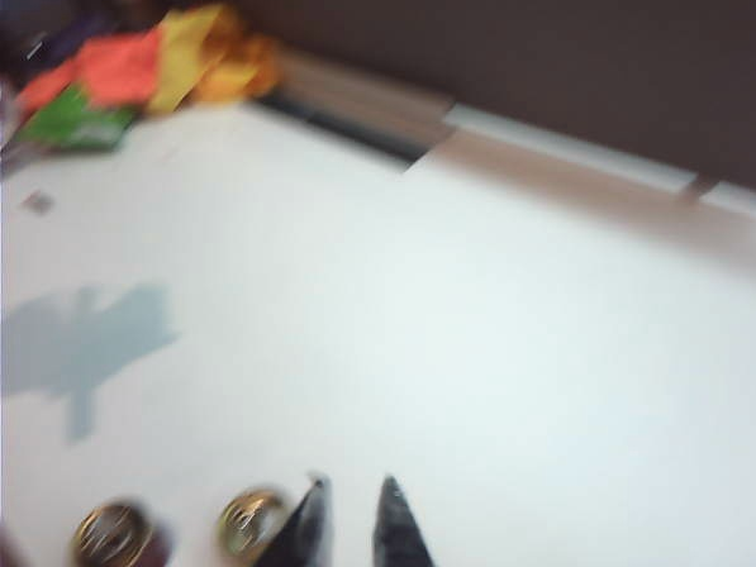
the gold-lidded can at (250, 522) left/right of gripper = Left.
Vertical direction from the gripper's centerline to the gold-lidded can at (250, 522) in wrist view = Down.
